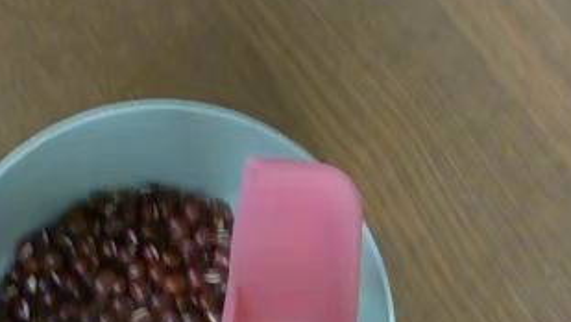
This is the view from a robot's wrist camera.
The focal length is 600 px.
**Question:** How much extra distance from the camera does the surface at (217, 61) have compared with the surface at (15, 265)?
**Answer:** ~10.8 centimeters

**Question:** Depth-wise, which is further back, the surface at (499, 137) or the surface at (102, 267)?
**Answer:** the surface at (499, 137)

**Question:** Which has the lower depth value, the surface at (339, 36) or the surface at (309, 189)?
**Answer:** the surface at (309, 189)

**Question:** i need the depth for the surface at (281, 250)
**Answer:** ~10.2 centimeters

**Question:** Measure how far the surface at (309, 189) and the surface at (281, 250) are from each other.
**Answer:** ~1.3 centimeters

